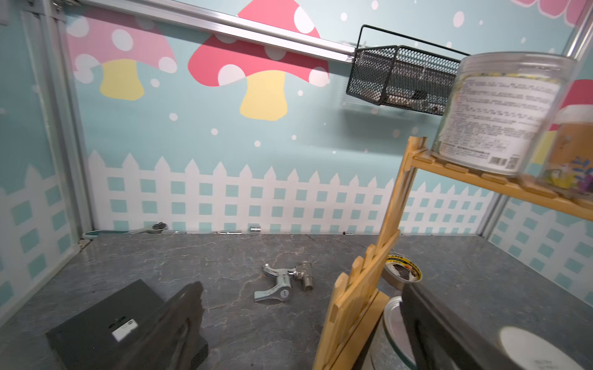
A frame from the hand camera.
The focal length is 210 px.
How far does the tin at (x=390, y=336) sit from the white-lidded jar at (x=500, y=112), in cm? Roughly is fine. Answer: 21
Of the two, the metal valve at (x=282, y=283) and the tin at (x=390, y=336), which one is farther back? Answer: metal valve
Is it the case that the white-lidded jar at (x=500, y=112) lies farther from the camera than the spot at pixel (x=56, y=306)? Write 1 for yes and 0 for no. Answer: 0
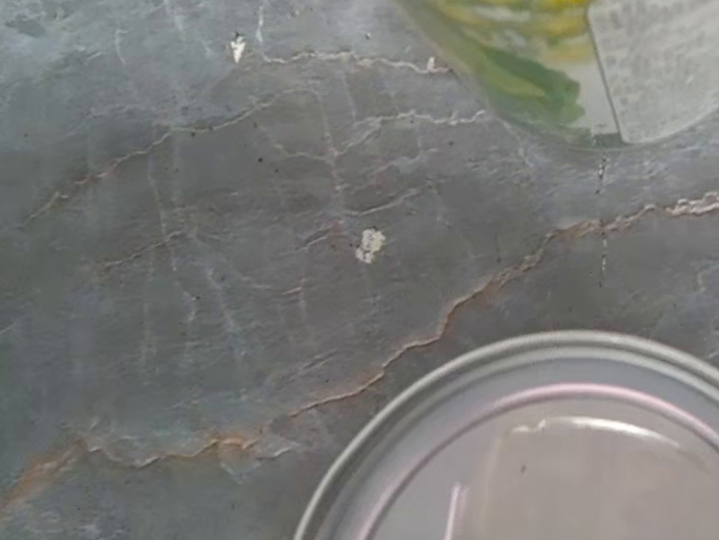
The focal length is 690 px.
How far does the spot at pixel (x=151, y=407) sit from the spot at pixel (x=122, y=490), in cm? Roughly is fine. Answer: 2
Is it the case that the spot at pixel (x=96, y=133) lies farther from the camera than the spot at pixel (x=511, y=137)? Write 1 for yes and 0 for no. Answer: 1
